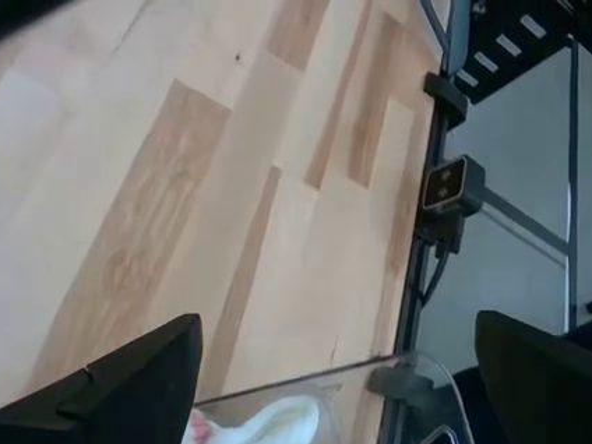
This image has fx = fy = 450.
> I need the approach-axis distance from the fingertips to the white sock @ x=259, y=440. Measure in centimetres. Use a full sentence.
Looking down the gripper's axis, the fingertips are behind the white sock @ x=259, y=440 by 8.5 cm.
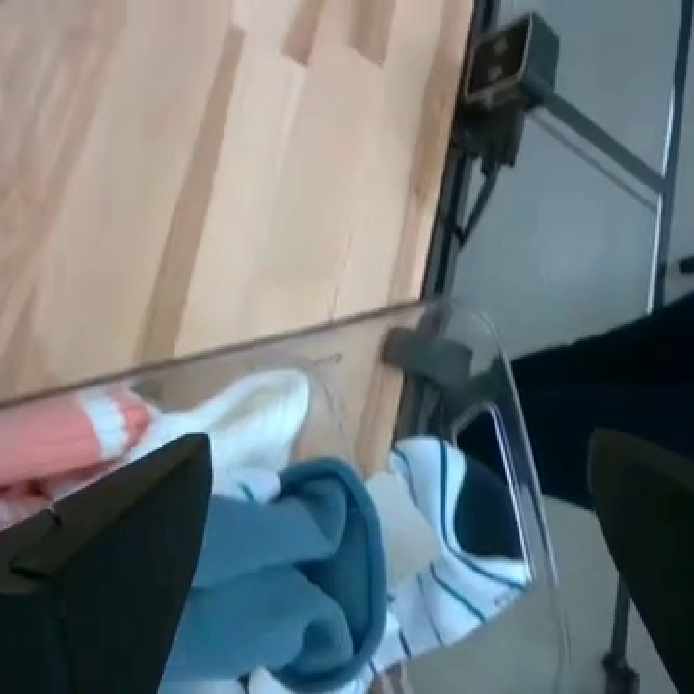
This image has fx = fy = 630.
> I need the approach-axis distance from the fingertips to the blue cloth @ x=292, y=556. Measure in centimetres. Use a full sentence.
Looking down the gripper's axis, the fingertips are behind the blue cloth @ x=292, y=556 by 5.8 cm.
